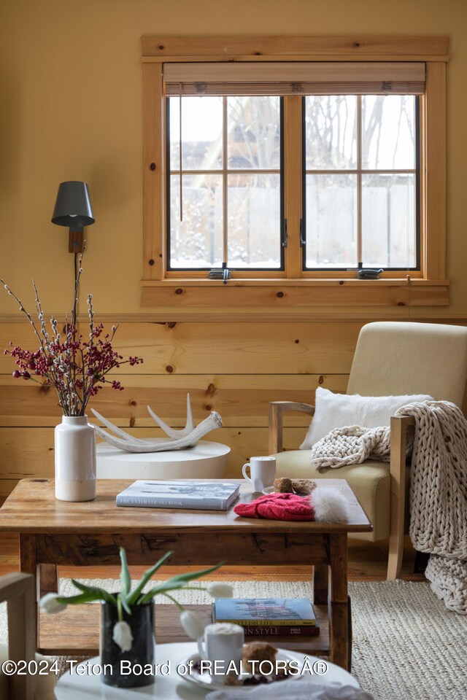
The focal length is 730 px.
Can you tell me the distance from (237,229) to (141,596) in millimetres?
2794

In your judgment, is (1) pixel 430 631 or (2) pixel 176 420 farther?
(2) pixel 176 420

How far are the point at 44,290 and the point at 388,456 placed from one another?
6.29 feet

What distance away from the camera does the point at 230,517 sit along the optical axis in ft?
5.98

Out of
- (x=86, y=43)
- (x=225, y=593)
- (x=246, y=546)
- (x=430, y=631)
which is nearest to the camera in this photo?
(x=225, y=593)

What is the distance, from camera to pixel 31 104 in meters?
3.63

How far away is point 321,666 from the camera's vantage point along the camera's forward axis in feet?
3.85

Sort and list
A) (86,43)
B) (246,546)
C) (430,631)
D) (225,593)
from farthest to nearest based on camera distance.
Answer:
(86,43), (430,631), (246,546), (225,593)

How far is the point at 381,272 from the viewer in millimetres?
3688

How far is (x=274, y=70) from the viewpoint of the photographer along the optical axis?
11.8 ft

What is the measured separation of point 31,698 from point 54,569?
919 mm

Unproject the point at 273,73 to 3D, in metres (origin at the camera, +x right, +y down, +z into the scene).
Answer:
(0.19, -1.36, 3.58)

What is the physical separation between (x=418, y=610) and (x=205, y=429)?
1.20 meters

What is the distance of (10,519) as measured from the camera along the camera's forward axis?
1.78 metres

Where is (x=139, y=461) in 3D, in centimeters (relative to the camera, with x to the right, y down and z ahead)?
(-39, 46, 299)

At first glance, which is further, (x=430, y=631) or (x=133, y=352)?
(x=133, y=352)

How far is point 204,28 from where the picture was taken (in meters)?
3.60

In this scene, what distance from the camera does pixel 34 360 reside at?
200cm

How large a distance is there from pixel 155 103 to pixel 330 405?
173cm

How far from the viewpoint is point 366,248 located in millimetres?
3730

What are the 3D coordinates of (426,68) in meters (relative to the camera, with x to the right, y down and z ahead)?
(0.95, -1.38, 3.59)

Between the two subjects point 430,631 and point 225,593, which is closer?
point 225,593

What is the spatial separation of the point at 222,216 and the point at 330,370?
0.96 meters
